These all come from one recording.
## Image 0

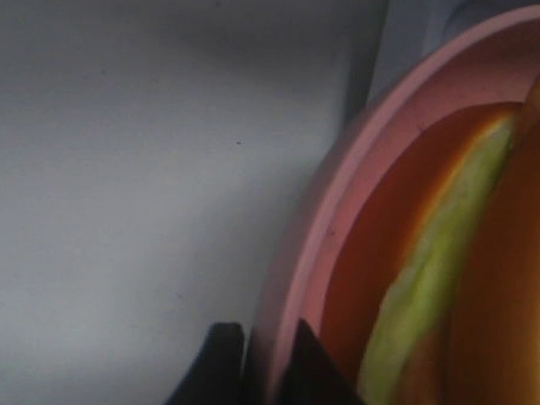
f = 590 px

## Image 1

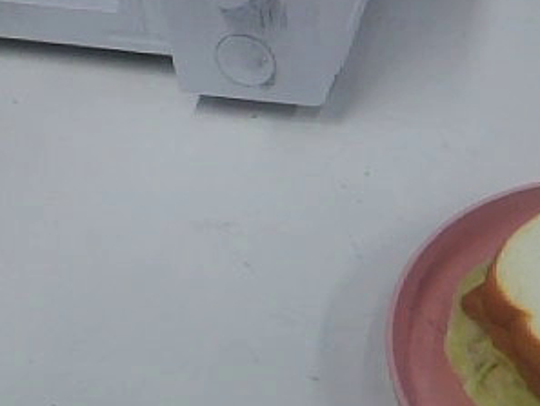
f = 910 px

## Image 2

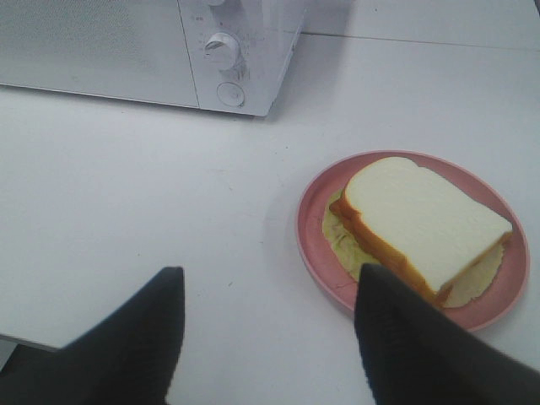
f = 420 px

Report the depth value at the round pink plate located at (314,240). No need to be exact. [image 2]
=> 41 cm
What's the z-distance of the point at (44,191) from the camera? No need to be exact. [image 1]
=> 54 cm
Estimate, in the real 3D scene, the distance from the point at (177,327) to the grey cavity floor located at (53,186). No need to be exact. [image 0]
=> 7 cm
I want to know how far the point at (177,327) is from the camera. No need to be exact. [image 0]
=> 22 cm
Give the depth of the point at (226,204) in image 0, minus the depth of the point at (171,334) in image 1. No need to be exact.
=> -22 cm
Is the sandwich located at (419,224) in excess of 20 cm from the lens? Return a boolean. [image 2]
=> true
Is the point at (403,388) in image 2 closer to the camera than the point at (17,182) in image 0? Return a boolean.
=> true
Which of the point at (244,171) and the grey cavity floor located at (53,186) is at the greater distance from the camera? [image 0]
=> the point at (244,171)
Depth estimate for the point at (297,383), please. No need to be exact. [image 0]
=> 9 cm
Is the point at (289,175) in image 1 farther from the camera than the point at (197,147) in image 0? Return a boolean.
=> true
